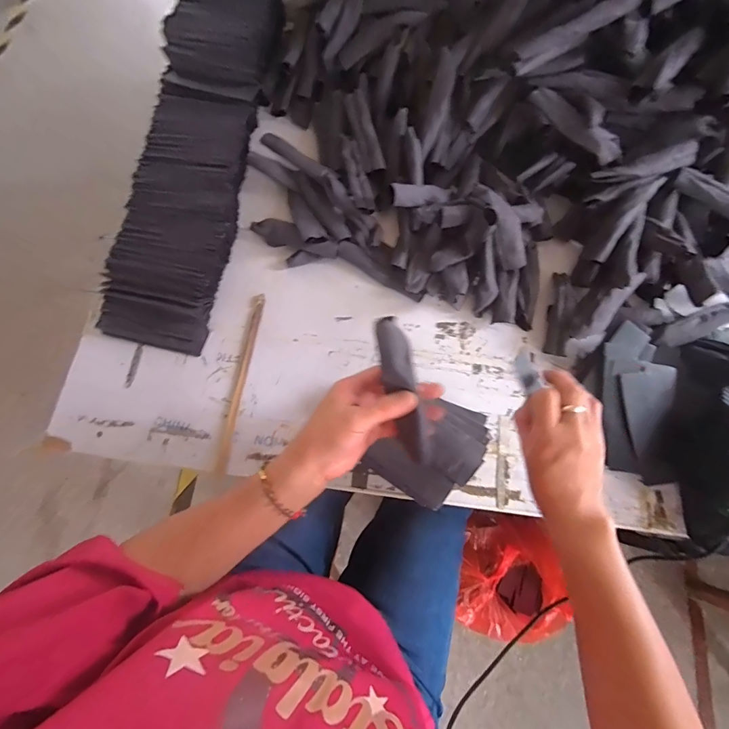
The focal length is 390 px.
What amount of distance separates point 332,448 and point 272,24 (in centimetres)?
73.8

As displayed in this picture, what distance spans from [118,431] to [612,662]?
608 millimetres

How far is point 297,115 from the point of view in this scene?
706mm

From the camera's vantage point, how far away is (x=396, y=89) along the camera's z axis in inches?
25.37

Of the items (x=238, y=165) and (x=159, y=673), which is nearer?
(x=159, y=673)

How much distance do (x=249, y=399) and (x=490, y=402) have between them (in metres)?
0.34

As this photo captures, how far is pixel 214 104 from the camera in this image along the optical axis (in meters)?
0.65

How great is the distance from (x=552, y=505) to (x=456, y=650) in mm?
1019

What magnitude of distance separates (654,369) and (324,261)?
49.9 centimetres

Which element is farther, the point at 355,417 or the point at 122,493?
the point at 122,493

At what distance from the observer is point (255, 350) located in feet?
1.91

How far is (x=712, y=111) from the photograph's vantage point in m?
0.56

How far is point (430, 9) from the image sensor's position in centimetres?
60.1

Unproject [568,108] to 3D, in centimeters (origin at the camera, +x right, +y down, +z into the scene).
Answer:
(28.7, -36.0, 55.3)

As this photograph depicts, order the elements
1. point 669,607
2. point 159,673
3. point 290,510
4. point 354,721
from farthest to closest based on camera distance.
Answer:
point 669,607
point 290,510
point 354,721
point 159,673

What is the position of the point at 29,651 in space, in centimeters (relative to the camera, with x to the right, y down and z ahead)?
(-19.1, 16.3, 22.4)

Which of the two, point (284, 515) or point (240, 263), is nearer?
point (284, 515)

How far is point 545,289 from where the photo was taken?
0.61 m

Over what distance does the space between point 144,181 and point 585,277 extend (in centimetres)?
69.7

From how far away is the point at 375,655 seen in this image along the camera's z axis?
1.419 ft

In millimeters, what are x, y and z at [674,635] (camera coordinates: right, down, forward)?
(920, 803, 1166)

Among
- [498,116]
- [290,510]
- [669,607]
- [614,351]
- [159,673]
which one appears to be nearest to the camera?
[159,673]

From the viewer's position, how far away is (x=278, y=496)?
35.5 cm
